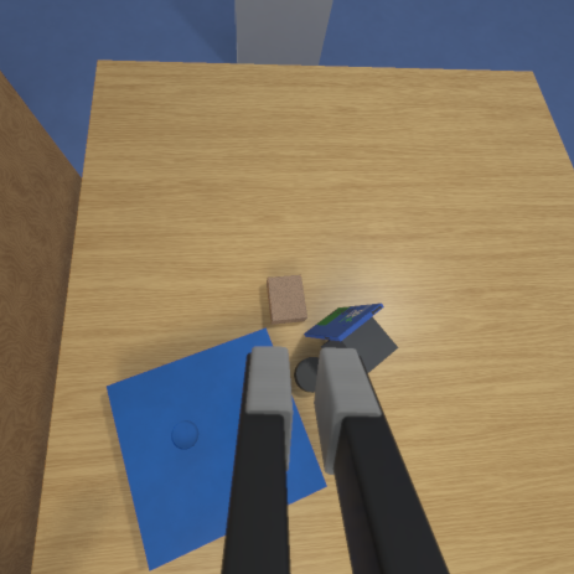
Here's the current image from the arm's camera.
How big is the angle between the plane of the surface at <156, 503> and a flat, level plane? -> 0 deg
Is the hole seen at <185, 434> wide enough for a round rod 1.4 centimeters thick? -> Yep
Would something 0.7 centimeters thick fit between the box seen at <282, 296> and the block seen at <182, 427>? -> Yep
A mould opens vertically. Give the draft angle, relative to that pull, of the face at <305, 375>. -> 90 deg
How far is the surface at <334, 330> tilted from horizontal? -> 75 deg
